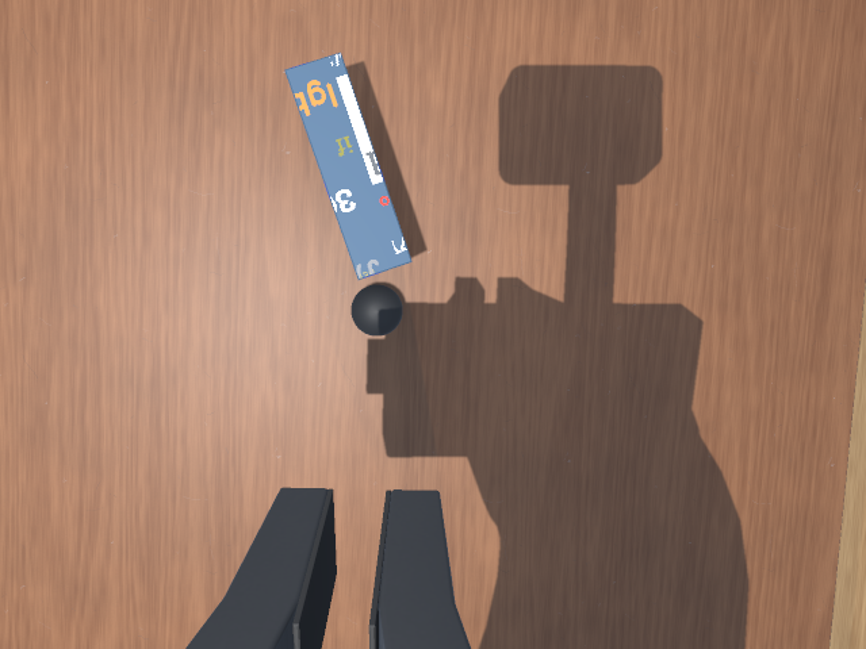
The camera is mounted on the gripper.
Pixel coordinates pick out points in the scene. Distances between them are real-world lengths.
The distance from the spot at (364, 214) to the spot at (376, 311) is 0.073 m.
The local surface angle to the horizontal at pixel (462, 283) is 0 deg.
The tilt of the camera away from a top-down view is 8 deg.
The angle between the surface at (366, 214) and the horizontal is 0 deg.
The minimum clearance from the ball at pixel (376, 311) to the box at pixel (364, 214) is 0.007 m.
